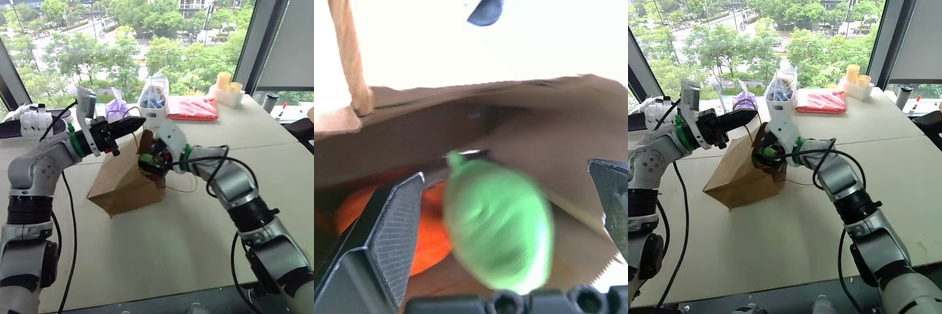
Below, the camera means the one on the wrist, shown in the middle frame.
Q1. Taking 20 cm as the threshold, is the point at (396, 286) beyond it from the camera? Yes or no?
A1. No

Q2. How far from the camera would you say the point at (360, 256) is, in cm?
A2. 6.1 cm

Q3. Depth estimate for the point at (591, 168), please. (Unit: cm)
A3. 10.7 cm

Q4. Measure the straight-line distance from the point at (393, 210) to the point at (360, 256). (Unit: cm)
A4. 1.6 cm

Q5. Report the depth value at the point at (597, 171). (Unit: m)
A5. 0.100 m

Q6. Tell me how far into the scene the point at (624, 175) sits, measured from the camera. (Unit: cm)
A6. 8.0 cm

